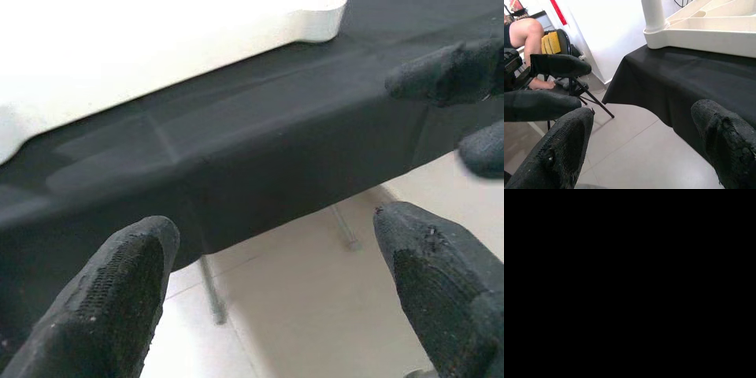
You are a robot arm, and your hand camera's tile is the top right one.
Prompt: Is pixel column 562, row 172 nearer than 10 centimeters to the camera or not? True or false?
Response: True.

Prompt: Checking: how far is pixel column 694, row 6 from my camera right now in cm?
Response: Approximately 35 centimeters.

Prompt: Where along the depth axis is pixel column 548, row 164, counting from the camera in cm?
Response: Approximately 6 centimeters.

Prompt: Distance of pixel column 673, row 32 from the lens in cm?
Response: Approximately 27 centimeters.

Prompt: How far does the camera sit from pixel column 595, row 167 in cm?
Response: Approximately 100 centimeters.

Prompt: What's the depth to pixel column 585, row 71 in cm?
Response: Approximately 20 centimeters.

